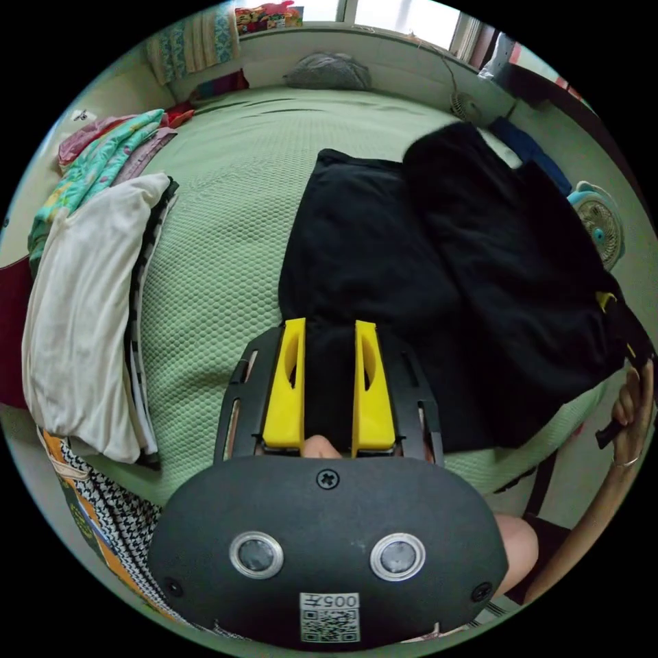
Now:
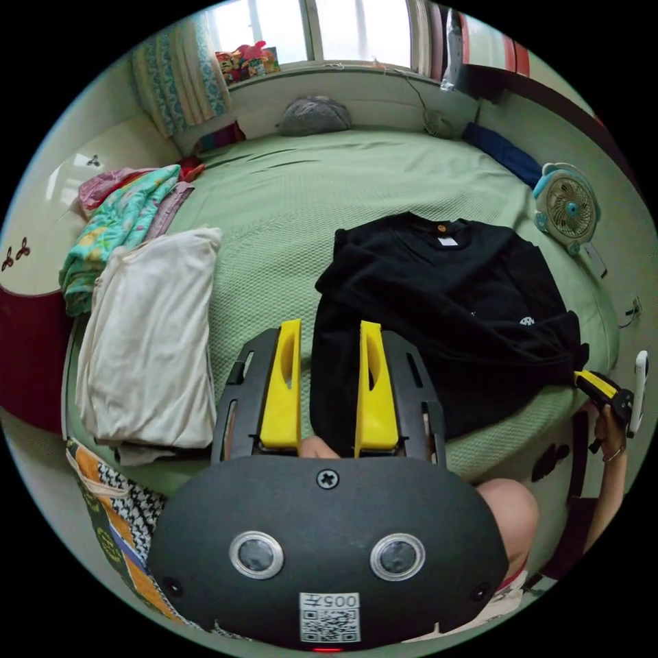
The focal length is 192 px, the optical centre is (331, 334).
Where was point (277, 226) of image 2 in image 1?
[249, 174]
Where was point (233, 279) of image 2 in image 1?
[176, 242]
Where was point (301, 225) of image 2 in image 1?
[280, 174]
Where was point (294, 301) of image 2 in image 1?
[245, 278]
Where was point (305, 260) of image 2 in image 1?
[272, 220]
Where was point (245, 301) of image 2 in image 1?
[183, 273]
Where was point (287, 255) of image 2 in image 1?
[249, 211]
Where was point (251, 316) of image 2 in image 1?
[187, 295]
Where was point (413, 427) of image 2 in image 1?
on the gripper
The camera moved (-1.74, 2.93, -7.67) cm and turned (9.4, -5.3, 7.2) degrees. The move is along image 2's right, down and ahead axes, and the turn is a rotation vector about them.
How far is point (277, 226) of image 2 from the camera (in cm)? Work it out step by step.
Same point in image 1: (249, 174)
Lens distortion: too large to triangulate
Depth by eye ≈ 30.9 cm
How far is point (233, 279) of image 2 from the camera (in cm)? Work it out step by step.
Same point in image 1: (176, 242)
Lens distortion: too large to triangulate
Depth by eye ≈ 26.4 cm
